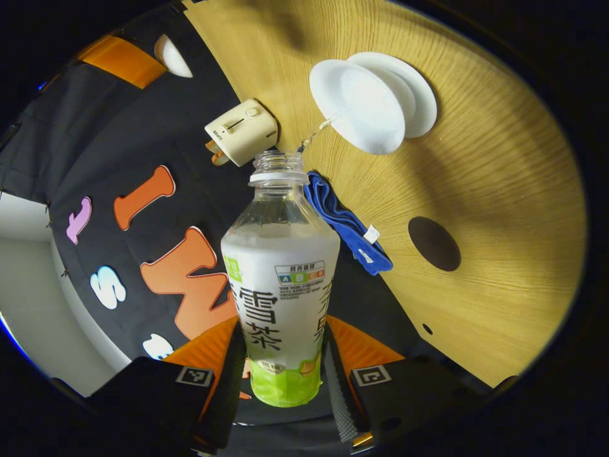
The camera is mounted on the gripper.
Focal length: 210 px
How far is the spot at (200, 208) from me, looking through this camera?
56.9 centimeters

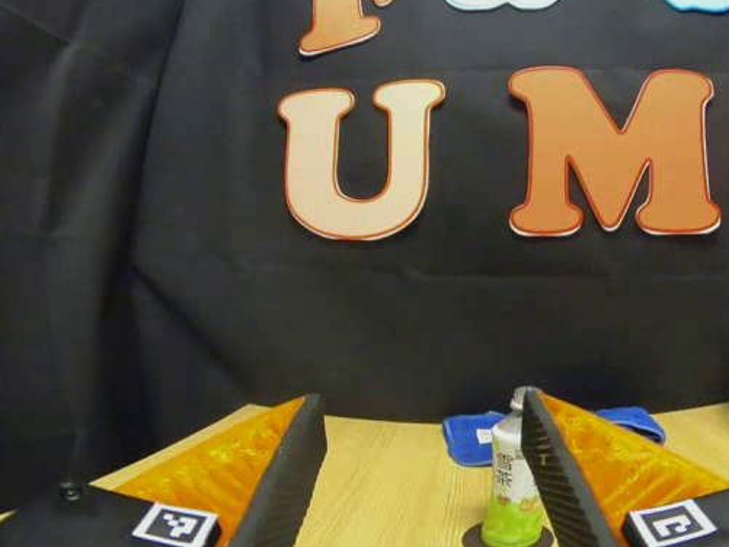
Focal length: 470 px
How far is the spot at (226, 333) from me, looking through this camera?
72.8 centimeters

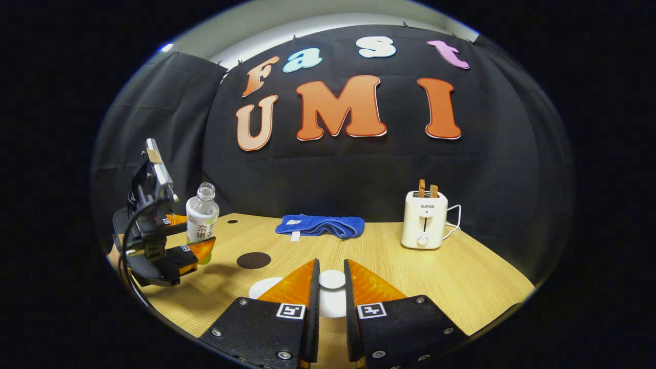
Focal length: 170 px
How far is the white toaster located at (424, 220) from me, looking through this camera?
33.7 centimeters

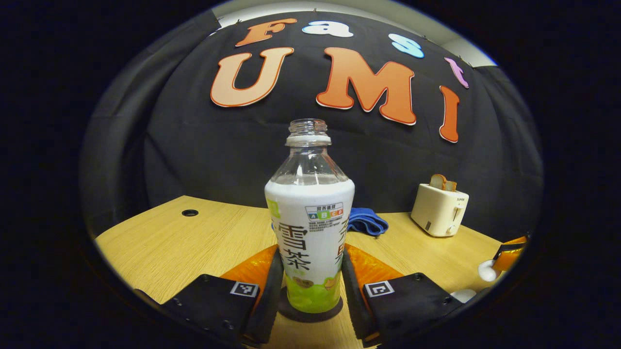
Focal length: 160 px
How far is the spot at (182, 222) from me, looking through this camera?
29.8 centimeters

